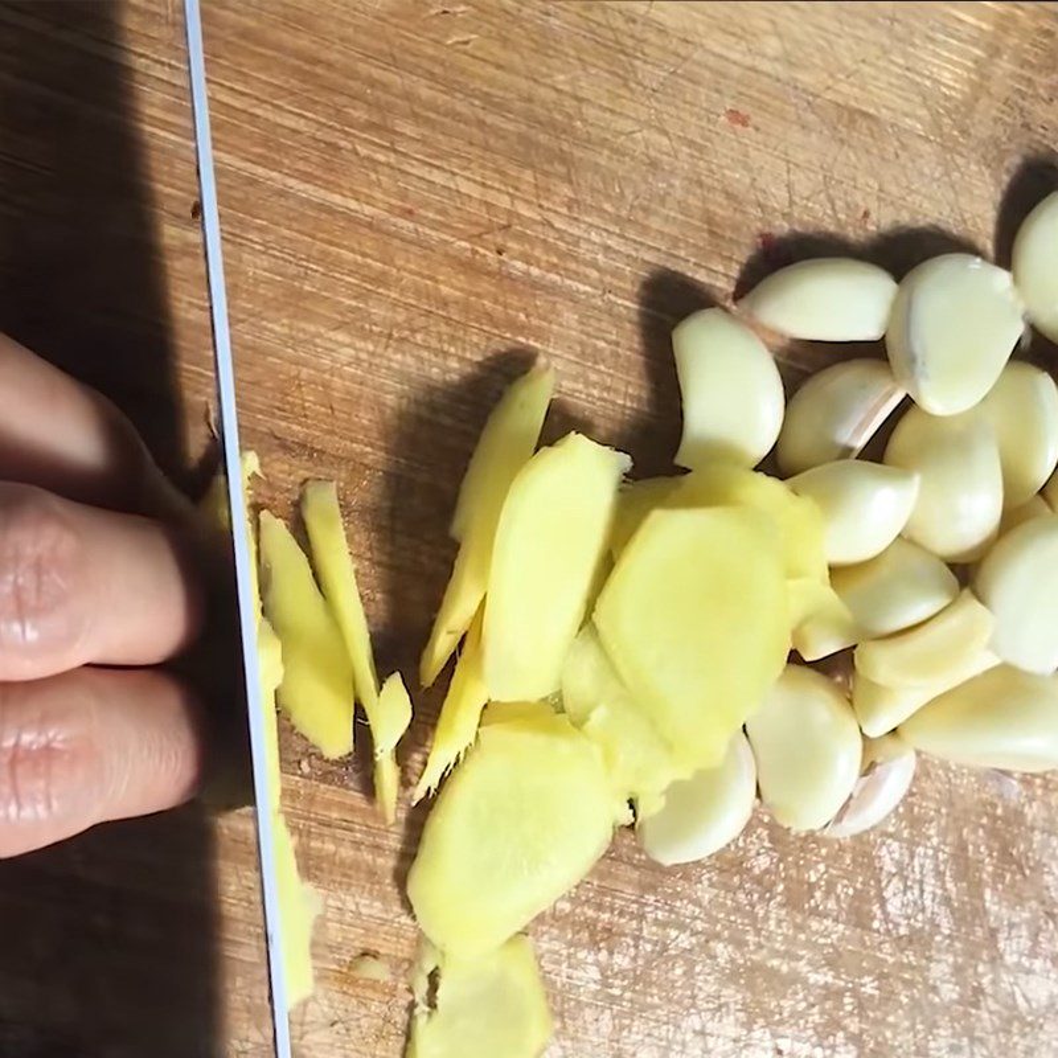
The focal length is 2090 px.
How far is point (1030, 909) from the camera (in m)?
0.278
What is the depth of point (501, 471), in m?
0.260
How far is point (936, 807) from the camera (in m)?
0.276
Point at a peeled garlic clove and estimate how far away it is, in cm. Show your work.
Pixel: (804, 749)
Opposite edges: (802, 665), (807, 829)
Apparent size = sqrt((807 - 802)^2 + (829 - 665)^2) = 164 px
True size ≈ 2.1 cm
Depth = focal length * true size / apparent size = 2090 * 2.1 / 164 = 26.8 cm
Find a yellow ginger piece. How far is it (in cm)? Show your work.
Pixel: (357, 638)
Opposite edges: (312, 482), (394, 817)
Apparent size = sqrt((394 - 312)^2 + (817 - 482)^2) = 345 px
True size ≈ 4.3 cm
Depth = focal length * true size / apparent size = 2090 * 4.3 / 345 = 26.0 cm
